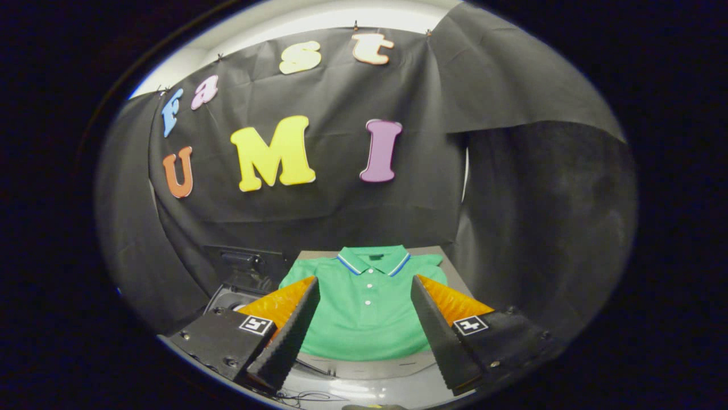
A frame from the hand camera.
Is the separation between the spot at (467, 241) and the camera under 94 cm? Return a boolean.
true

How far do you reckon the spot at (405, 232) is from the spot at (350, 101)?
They're about 67.0 cm apart.

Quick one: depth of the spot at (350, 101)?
58.3 cm.

